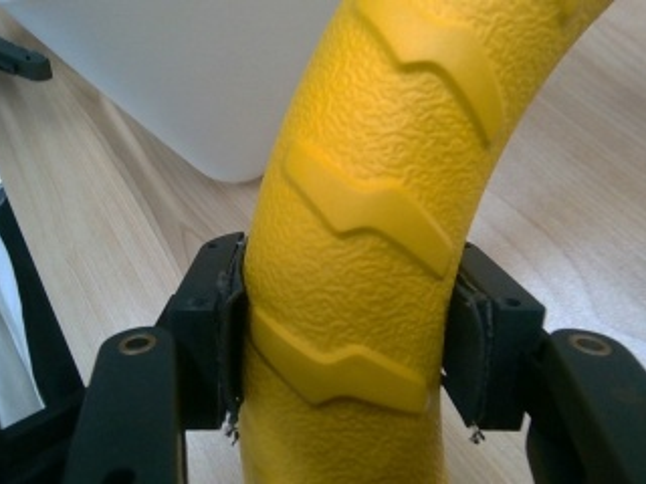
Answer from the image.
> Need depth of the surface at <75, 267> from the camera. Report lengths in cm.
Depth: 27.4 centimeters.
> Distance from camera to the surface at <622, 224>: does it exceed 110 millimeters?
yes
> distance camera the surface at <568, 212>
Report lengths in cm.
It's 20.4 centimeters away.
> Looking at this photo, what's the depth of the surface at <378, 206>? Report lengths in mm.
Depth: 61 millimeters.
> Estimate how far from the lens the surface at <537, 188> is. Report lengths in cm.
21.1 centimeters from the camera.
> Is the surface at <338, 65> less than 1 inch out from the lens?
no
